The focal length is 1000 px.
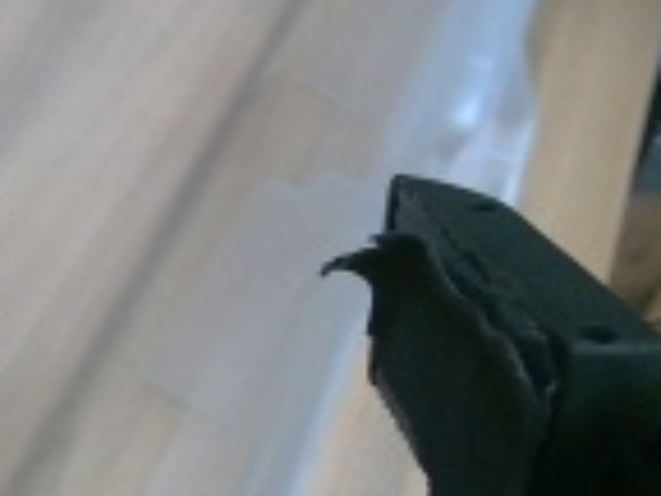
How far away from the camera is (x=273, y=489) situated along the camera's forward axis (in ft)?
0.502

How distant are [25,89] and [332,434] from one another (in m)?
0.132

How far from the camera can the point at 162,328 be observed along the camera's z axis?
0.265 meters

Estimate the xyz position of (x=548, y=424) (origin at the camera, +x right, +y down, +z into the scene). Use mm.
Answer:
(17, 14, 86)

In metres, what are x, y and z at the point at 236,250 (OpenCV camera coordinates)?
(-0.028, 0.001, 0.288)

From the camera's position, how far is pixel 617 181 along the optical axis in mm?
367

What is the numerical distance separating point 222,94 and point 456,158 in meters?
0.126

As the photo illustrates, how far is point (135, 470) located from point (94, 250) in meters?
0.063

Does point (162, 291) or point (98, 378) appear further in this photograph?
point (162, 291)

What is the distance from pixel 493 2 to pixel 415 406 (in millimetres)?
134

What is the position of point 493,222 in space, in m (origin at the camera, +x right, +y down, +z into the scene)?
(0.016, -0.002, 0.108)

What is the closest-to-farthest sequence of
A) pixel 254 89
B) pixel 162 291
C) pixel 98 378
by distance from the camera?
pixel 98 378 < pixel 162 291 < pixel 254 89

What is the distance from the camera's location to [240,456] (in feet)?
0.842

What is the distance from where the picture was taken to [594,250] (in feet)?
1.136

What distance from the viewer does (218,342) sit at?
0.270 metres

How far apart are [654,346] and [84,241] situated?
0.204 metres

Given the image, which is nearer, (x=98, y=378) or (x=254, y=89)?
(x=98, y=378)

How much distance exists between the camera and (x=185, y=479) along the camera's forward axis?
24.7cm

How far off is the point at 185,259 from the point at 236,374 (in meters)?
0.036

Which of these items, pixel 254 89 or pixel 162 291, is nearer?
pixel 162 291

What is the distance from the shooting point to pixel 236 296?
0.279 m

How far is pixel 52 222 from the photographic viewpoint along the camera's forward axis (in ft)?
0.873

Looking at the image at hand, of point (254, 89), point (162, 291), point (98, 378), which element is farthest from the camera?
point (254, 89)
